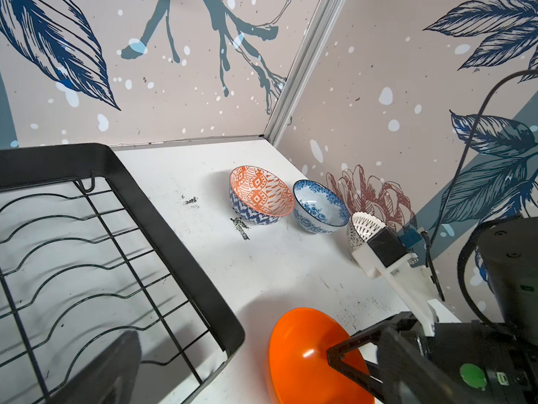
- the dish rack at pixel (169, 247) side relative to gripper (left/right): left
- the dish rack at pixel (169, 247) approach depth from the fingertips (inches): 6.3
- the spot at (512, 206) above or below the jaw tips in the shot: above
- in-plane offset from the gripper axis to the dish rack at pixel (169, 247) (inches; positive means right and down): -3.7, 3.1
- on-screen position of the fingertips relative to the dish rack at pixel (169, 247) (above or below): below
